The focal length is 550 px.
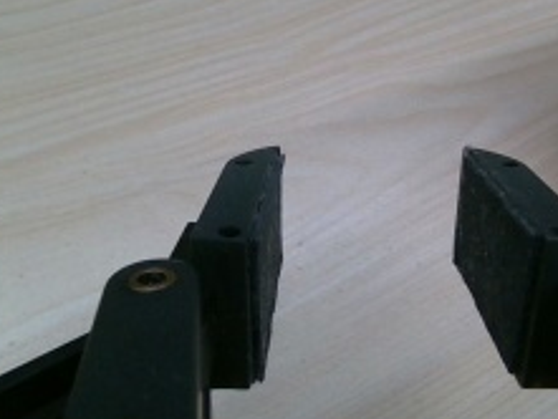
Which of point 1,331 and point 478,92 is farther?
point 478,92

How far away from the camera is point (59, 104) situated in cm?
20.7

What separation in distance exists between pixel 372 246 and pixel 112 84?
0.381 ft

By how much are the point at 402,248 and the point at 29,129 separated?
0.136 meters

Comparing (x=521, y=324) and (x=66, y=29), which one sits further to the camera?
(x=66, y=29)

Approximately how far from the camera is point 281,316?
0.164 metres

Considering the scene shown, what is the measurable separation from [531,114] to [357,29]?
0.082 m

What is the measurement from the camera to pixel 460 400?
0.495ft

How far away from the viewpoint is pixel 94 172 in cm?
19.1

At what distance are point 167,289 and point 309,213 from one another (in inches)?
4.43

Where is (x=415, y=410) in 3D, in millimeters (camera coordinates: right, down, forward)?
(38, 55, 149)

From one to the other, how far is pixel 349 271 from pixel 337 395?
0.126 feet

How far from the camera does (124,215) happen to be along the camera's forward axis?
183 mm

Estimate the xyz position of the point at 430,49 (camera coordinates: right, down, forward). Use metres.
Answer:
(0.065, -0.069, 0.229)

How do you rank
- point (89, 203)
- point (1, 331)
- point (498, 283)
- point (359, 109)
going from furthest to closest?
point (359, 109)
point (89, 203)
point (1, 331)
point (498, 283)

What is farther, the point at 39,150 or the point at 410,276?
the point at 39,150

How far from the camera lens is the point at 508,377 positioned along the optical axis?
0.505 ft

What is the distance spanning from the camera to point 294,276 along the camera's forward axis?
171 mm

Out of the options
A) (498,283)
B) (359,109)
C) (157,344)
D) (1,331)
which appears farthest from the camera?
(359,109)

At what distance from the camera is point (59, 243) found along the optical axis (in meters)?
0.177

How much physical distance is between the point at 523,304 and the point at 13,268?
14.8 centimetres

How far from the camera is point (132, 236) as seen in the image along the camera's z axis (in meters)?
0.178

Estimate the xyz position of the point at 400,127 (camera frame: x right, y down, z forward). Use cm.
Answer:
(4.6, -3.1, 20.5)
